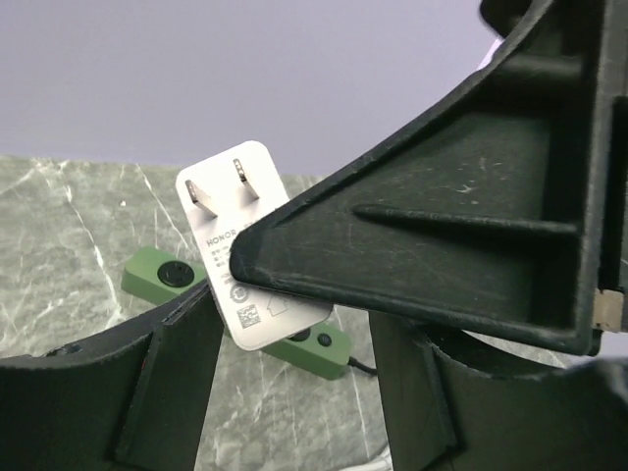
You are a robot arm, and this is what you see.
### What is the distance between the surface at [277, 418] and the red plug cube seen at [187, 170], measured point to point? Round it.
not in the image

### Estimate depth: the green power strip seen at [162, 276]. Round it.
0.39 metres

